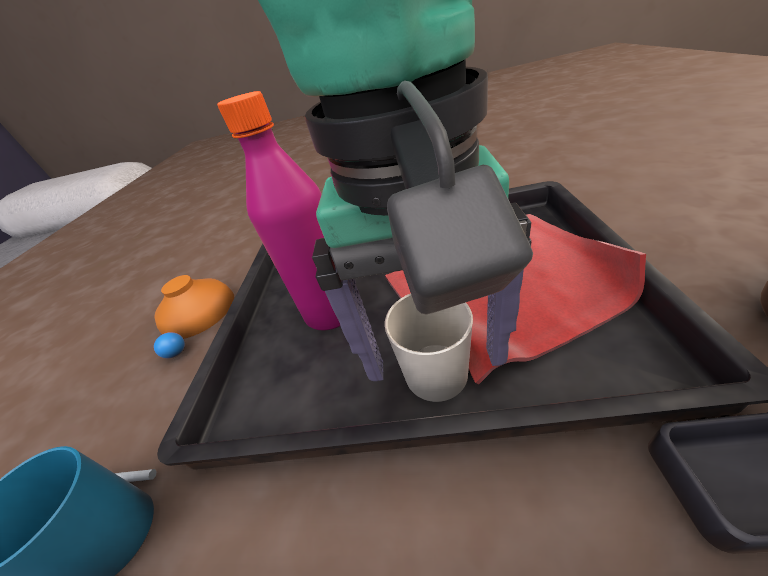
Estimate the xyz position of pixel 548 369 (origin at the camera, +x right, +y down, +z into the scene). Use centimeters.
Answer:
(13.6, 6.7, 25.7)

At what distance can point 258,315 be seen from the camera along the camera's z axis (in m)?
0.38

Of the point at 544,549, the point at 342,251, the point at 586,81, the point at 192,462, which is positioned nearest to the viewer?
the point at 342,251

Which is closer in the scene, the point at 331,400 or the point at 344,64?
the point at 344,64

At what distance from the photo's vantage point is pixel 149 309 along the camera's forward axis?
1.499 ft

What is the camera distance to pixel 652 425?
219mm

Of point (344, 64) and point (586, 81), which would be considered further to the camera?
point (586, 81)

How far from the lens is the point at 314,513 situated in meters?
0.22

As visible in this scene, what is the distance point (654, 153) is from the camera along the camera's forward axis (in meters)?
0.51

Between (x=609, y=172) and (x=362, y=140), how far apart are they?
54.9cm

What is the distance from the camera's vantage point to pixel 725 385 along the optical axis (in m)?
0.20

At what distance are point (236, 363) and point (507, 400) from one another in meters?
0.27

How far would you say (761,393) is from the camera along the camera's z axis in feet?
0.62

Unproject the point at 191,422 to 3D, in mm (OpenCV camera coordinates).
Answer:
(-162, 113, 262)

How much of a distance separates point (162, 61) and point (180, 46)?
0.12 m

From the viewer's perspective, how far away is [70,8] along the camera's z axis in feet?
4.28

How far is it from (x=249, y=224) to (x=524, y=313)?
531 millimetres

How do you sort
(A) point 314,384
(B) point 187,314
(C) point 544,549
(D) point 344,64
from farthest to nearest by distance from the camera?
(B) point 187,314 → (A) point 314,384 → (C) point 544,549 → (D) point 344,64

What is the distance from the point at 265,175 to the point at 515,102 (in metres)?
0.91

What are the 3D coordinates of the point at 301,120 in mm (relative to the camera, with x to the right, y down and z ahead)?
(-346, -703, 1305)

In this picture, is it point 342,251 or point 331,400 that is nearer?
point 342,251

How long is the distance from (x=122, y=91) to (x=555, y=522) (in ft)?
7.17

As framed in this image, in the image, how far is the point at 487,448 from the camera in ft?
0.75
